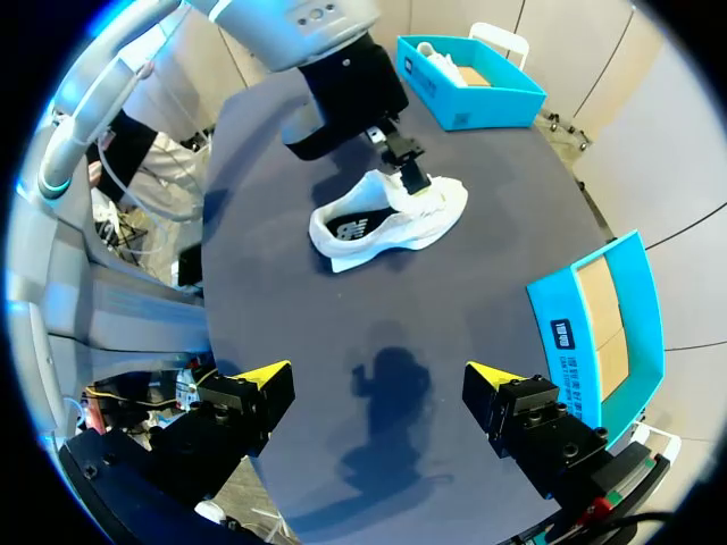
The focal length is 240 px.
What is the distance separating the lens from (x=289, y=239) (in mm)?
443

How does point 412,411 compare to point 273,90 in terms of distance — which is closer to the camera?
point 412,411

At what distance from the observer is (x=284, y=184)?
47.4cm

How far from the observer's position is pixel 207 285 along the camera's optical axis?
0.43 metres

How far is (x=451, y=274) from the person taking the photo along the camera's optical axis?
1.363 ft

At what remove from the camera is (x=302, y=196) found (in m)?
0.46

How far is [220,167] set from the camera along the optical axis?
19.90 inches

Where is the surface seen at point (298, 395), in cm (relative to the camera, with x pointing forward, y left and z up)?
(37.7, 14.6, -21.0)

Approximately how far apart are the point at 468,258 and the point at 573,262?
274 mm

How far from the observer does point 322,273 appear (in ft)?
1.40

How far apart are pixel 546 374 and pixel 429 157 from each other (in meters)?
0.52

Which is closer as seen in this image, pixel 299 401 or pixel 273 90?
pixel 299 401

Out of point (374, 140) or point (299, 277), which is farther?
point (299, 277)

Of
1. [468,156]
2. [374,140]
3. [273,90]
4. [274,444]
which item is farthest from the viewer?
[273,90]

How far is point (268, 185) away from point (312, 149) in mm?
372

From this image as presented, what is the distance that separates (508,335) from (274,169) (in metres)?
0.61

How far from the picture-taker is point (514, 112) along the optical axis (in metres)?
0.44

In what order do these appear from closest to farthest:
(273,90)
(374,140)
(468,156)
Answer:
(374,140) → (468,156) → (273,90)

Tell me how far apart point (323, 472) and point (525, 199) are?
71.4cm

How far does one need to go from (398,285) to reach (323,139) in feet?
0.94

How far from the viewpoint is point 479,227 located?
0.43 metres

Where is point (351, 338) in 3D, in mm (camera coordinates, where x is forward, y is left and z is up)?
(397, 47, -102)

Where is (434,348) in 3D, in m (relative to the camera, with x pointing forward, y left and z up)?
(0.389, -0.094, -0.117)
